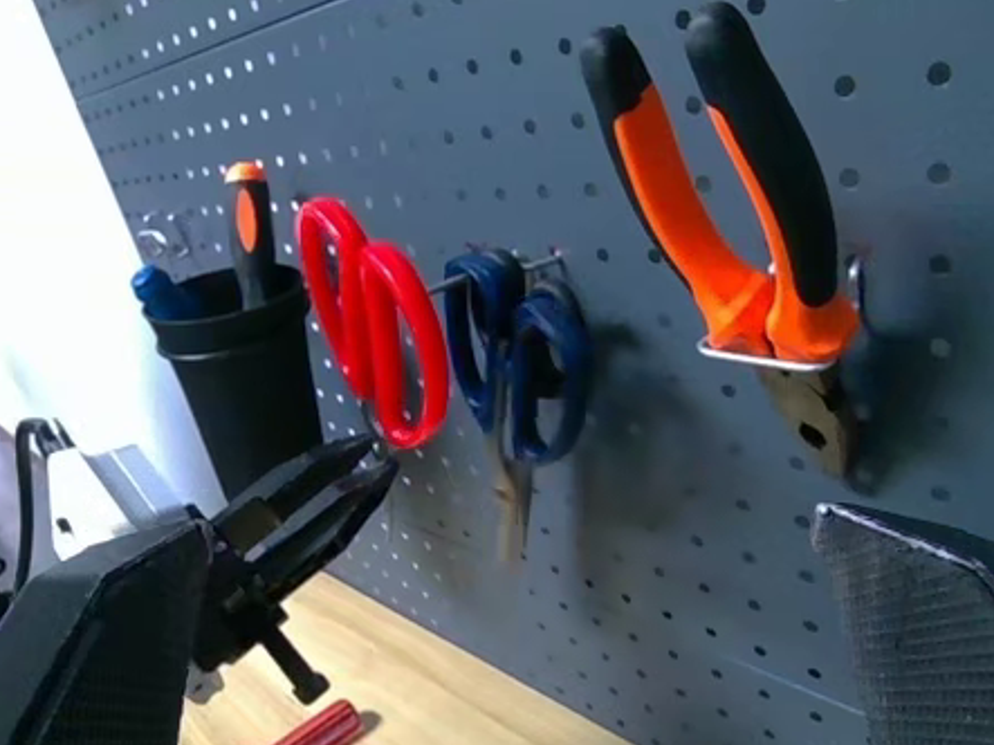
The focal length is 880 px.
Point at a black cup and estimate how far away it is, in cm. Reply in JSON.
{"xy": [238, 360], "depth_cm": 42.6}
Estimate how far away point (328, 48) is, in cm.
39.7
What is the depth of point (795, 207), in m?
0.20
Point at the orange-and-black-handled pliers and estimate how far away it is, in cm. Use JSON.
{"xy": [793, 315], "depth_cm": 23.1}
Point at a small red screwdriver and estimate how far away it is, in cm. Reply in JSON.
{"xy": [324, 734], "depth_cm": 55.6}
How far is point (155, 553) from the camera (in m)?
0.09
